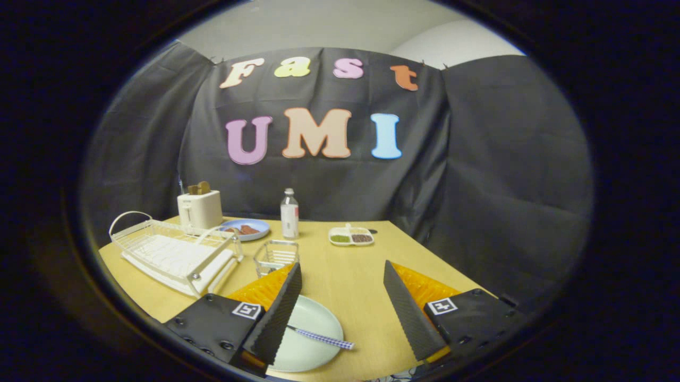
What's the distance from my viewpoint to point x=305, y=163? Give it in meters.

0.912 m.

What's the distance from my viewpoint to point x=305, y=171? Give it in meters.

0.918 m.

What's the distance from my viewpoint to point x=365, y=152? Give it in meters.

0.925 m.

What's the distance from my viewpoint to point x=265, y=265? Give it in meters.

0.269 m.

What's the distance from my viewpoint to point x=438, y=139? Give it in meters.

0.910 m.

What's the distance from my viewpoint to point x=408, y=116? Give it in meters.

0.911 m.

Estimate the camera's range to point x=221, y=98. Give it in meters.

0.752 m.

